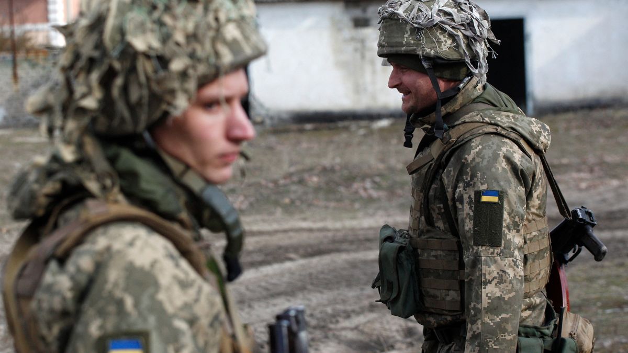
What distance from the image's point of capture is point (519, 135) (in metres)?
3.18

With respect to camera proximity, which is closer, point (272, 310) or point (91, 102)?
point (91, 102)

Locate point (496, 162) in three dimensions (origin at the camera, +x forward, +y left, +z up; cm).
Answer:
(305, -75, 6)

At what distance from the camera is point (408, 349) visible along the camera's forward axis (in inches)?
231

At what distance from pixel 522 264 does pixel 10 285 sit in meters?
2.06

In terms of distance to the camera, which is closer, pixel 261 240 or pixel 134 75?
pixel 134 75

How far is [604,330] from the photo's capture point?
6137 mm

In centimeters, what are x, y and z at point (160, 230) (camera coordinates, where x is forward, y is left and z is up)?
(167, 34, -12)

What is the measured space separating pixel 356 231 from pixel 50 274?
794 centimetres

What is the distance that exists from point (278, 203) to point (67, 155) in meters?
8.95

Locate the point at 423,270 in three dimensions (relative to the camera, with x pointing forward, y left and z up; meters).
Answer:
(3.31, -0.49, -0.42)

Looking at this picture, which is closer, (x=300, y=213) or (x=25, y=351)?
(x=25, y=351)

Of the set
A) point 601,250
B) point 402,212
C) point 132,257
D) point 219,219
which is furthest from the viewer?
point 402,212

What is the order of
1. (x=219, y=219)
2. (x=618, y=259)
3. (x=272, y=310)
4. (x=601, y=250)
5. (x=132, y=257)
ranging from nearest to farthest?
(x=132, y=257) < (x=219, y=219) < (x=601, y=250) < (x=272, y=310) < (x=618, y=259)

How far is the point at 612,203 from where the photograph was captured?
1041 centimetres

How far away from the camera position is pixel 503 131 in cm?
316

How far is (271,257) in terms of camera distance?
8.40 m

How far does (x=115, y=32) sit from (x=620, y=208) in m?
9.65

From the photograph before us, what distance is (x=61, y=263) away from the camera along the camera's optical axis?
1.61 metres

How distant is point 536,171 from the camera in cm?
319

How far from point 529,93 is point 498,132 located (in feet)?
48.9

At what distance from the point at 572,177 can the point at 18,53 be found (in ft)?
42.4

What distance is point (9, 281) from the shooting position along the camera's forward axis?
173 centimetres
